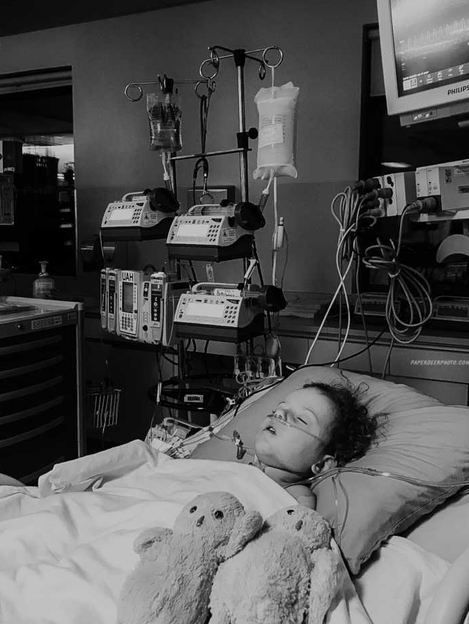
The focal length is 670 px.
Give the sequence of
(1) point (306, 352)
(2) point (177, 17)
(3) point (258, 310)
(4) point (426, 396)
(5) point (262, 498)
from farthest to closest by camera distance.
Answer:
(2) point (177, 17) → (1) point (306, 352) → (3) point (258, 310) → (4) point (426, 396) → (5) point (262, 498)

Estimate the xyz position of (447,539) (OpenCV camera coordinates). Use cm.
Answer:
(46, 49, 146)

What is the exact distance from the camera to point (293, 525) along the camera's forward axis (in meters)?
1.25

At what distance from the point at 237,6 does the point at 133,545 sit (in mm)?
2860

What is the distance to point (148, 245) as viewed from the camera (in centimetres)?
366

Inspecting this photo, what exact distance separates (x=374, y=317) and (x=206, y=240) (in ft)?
2.79

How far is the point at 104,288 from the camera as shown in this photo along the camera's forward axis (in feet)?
8.73

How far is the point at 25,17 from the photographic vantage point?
13.5 feet

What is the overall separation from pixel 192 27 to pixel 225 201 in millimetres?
1463

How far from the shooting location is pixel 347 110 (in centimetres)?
313

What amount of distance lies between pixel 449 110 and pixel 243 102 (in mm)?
678

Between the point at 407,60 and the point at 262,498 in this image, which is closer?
the point at 262,498

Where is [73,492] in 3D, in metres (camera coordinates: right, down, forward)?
(-0.40, 0.44, 1.65)

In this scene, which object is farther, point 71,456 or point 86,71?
point 86,71

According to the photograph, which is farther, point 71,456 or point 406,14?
point 71,456

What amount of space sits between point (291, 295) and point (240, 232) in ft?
3.45

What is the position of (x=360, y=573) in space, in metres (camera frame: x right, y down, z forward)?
(0.25, 0.53, 1.36)

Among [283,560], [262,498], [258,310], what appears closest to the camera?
[283,560]

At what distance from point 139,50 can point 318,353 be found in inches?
78.9

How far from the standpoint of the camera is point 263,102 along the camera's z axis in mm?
2152

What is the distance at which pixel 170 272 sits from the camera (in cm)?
256

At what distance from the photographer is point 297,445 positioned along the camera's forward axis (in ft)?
5.18

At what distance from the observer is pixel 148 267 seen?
279cm
